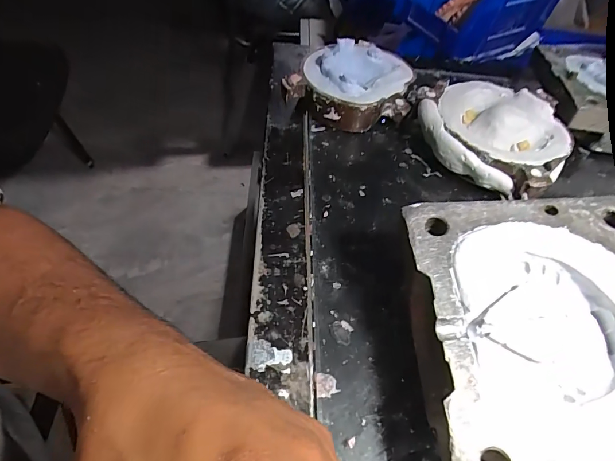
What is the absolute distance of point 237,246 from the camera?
1.171 meters

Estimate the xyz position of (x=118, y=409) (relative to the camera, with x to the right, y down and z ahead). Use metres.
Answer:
(-0.063, 0.060, 0.135)

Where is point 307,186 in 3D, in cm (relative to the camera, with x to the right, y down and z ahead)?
(0.0, -3.0, 27.8)

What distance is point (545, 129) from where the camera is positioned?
11.62 inches

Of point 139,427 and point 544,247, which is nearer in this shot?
point 139,427

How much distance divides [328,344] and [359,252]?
64 mm

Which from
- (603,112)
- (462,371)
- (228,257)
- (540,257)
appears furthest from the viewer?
(228,257)

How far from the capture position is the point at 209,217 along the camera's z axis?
134.4 cm

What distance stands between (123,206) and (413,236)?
134.8 centimetres

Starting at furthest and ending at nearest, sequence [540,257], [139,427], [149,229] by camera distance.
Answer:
[149,229]
[540,257]
[139,427]

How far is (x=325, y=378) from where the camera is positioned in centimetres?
19.6

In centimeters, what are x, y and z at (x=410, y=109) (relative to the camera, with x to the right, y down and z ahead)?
(8.1, -9.5, 31.7)

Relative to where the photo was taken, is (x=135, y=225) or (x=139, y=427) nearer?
(x=139, y=427)

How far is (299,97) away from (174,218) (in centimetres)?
111.5

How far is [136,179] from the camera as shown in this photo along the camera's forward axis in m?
1.401

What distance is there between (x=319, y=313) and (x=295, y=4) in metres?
1.044

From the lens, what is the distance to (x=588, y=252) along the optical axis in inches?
7.32

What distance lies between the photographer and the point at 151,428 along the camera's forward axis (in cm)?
12.6

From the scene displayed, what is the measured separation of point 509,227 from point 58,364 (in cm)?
21.1

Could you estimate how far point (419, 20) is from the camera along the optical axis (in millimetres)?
454

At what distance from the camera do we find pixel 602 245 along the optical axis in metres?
0.188

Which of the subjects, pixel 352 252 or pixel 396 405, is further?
pixel 352 252

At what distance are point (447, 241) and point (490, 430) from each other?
80 millimetres
